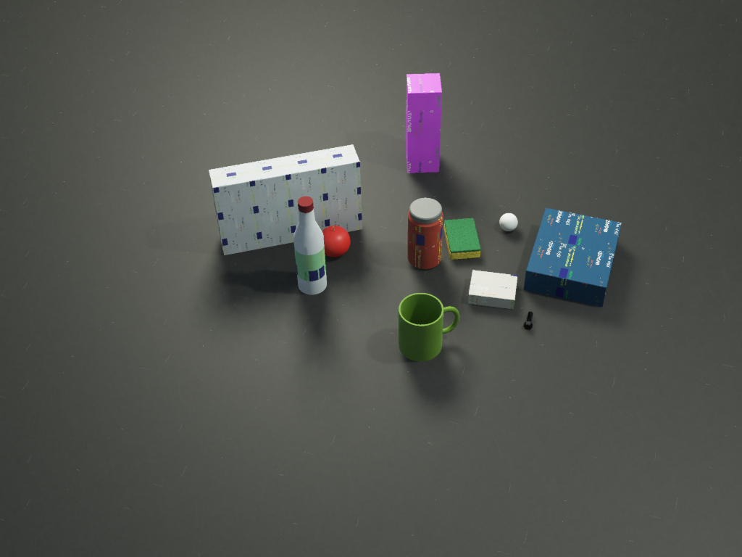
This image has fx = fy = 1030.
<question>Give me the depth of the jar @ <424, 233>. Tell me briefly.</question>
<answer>From where the picture was taken, the jar @ <424, 233> is about 210 centimeters away.</answer>
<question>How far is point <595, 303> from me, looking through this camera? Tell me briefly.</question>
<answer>In camera coordinates, point <595, 303> has a depth of 209 centimeters.</answer>
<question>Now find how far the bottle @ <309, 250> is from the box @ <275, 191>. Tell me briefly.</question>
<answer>A straight line from the box @ <275, 191> to the bottle @ <309, 250> would be 17 centimeters long.</answer>
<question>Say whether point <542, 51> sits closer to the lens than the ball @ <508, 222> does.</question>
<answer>no</answer>
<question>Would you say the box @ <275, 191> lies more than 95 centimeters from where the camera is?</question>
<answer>yes</answer>
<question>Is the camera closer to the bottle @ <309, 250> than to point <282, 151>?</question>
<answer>yes</answer>
